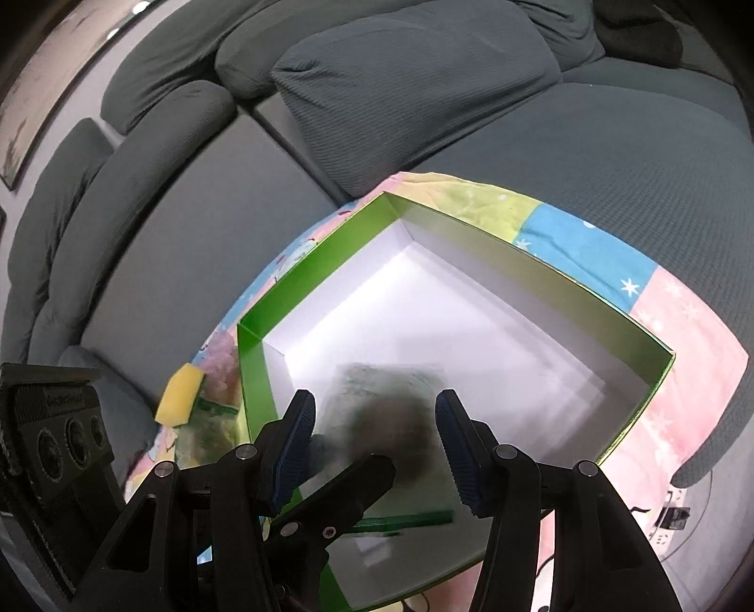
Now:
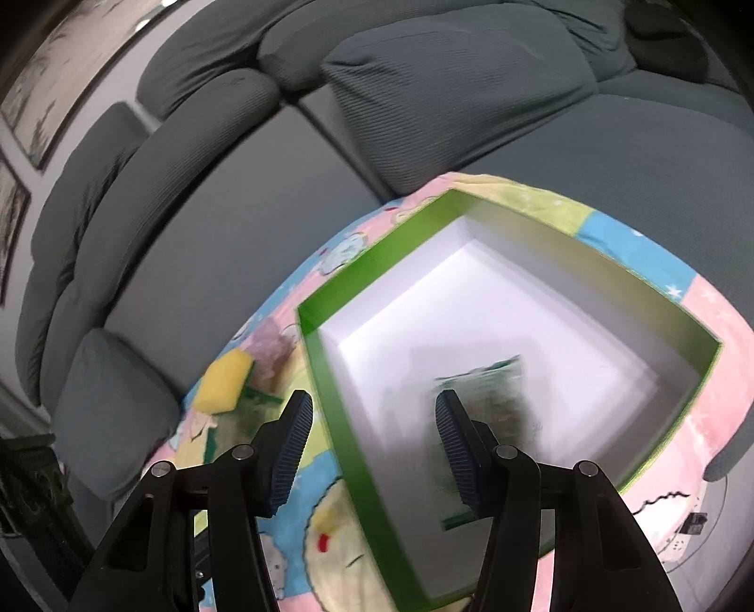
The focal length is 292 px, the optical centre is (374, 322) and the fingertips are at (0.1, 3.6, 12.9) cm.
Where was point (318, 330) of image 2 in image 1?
[263, 342]
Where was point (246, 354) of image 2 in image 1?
[197, 368]
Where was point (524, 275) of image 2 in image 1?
[462, 278]
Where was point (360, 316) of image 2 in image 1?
[305, 324]
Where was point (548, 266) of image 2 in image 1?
[483, 269]
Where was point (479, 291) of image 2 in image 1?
[416, 296]
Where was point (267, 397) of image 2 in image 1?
[224, 408]
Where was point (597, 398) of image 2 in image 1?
[536, 408]
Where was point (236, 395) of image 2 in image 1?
[188, 408]
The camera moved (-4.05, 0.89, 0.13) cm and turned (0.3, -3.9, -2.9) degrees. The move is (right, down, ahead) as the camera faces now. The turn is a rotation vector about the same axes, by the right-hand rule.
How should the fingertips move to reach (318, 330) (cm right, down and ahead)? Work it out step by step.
Same point in image 1: (263, 342)
Lens distortion: too large to triangulate
Estimated depth ≈ 29.4 cm
Right of the camera = (x − centre x) × depth ÷ focal length = (318 − 374) × 29.4 ÷ 292 = -5.6 cm
Down from the camera = (y − centre y) × depth ÷ focal length = (330 − 322) × 29.4 ÷ 292 = 0.8 cm
Offset = (right, down, depth) − fingertips = (-5.6, 0.8, 29.4) − (0.1, 3.6, 12.9) = (-5.7, -2.8, 16.5) cm
Between the fingers? no
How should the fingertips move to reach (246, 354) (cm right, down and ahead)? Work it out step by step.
Same point in image 1: (197, 368)
Lens distortion: too large to triangulate
Estimated depth ≈ 28.1 cm
Right of the camera ≈ -13.3 cm
Down from the camera ≈ 3.4 cm
Offset = (right, down, depth) − fingertips = (-13.3, 3.4, 28.1) − (0.1, 3.6, 12.9) = (-13.4, -0.2, 15.2) cm
Between the fingers? no
